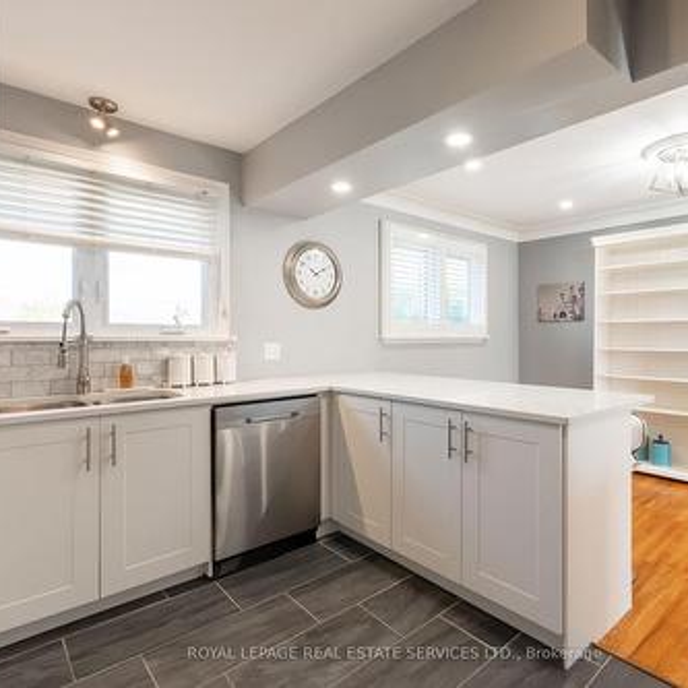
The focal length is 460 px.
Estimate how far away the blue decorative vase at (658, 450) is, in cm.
416.6
